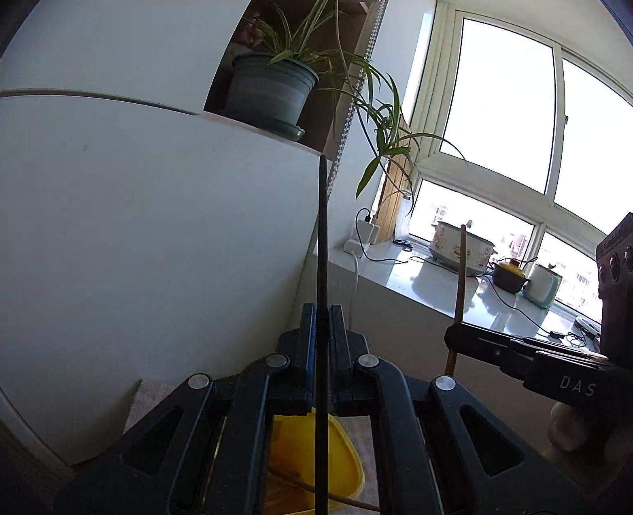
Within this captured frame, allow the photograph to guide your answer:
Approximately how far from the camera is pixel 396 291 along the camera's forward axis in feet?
1.514

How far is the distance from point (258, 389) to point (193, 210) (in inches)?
10.00

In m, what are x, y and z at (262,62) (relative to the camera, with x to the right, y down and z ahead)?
(-0.079, -0.281, 0.274)

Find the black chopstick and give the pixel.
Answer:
(321, 236)

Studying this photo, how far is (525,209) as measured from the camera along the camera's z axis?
0.827 metres

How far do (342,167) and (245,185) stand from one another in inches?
9.80

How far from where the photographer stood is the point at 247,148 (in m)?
0.292

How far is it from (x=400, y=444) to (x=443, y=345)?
0.451 m

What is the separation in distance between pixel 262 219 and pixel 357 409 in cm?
34.1

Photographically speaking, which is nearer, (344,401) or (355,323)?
(344,401)

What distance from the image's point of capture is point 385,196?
76.9 cm

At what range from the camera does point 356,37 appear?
379mm

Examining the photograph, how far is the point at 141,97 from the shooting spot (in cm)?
15.1

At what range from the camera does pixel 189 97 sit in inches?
7.62

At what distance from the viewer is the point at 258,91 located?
29.6cm

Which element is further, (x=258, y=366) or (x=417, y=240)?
(x=417, y=240)

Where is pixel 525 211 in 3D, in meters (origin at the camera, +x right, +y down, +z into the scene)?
(0.956, -0.202, 0.829)

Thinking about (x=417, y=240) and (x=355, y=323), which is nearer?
(x=355, y=323)
